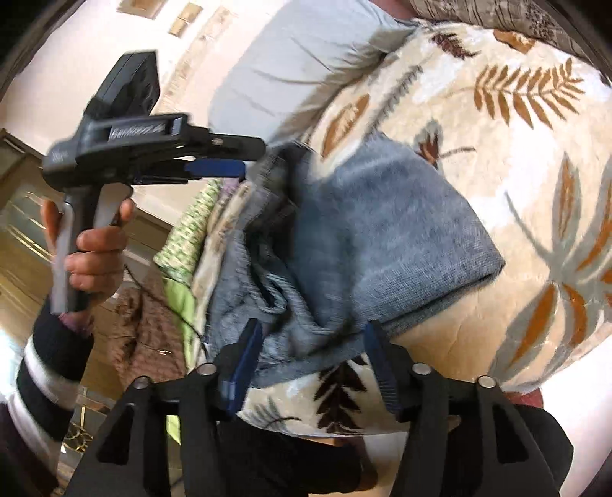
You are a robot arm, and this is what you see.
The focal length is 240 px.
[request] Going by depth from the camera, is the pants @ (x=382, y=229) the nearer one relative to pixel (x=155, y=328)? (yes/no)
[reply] Yes.
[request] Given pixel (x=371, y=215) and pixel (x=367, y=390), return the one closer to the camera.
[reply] Pixel (x=367, y=390).
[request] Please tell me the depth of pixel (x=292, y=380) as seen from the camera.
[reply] 7.7 in.
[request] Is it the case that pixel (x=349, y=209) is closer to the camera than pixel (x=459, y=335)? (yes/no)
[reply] No.
